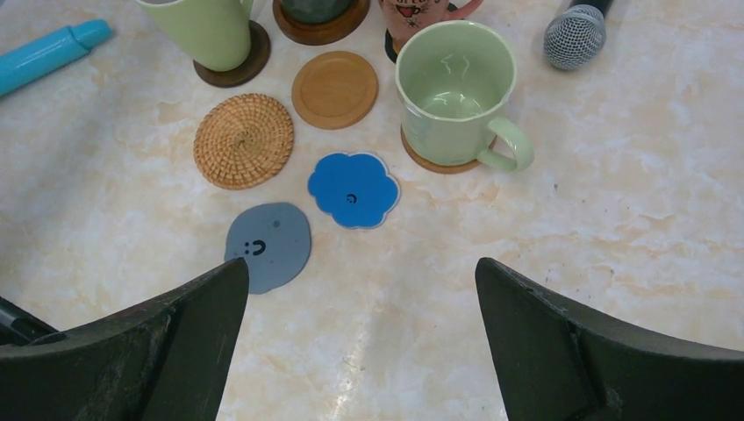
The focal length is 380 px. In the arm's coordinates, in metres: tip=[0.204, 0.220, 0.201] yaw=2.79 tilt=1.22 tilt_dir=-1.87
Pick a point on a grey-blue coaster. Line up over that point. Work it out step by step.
Grey-blue coaster: at (269, 230)
Where the gripper would land: (397, 311)
Gap right in the image ~ -0.119 m
Gap up in the image ~ 0.075 m
Image right, in the arm's axes = (cos(yaw), sin(yaw)) = (cos(2.79), sin(2.79)) = (-0.939, 0.344)
Image up, in the arm's axes = (-sin(yaw), cos(yaw)) = (-0.344, -0.939)
Move = gap right * image right + gap up * image up = -0.119 * (-0.939, 0.344) + 0.075 * (-0.344, -0.939) = (0.086, -0.111) m
New position = tip + move = (0.204, 0.220) + (0.086, -0.111) = (0.290, 0.109) m
Length of the move = sqrt(0.086**2 + (-0.111)**2) = 0.140 m
Lined up to begin with (within 0.02 m)? 0.140 >= 0.02, so no
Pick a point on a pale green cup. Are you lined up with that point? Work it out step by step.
Pale green cup: at (455, 66)
Where the gripper would land: (397, 311)
Gap right in the image ~ 0.058 m
Gap up in the image ~ 0.191 m
Image right, in the arm's axes = (cos(yaw), sin(yaw)) = (cos(2.79), sin(2.79)) = (-0.939, 0.344)
Image up, in the arm's axes = (-sin(yaw), cos(yaw)) = (-0.344, -0.939)
Move = gap right * image right + gap up * image up = 0.058 * (-0.939, 0.344) + 0.191 * (-0.344, -0.939) = (-0.120, -0.159) m
New position = tip + move = (0.204, 0.220) + (-0.120, -0.159) = (0.084, 0.061) m
Length of the move = sqrt((-0.120)**2 + (-0.159)**2) = 0.199 m
Lined up (within 0.02 m)? 0.199 >= 0.02, so no
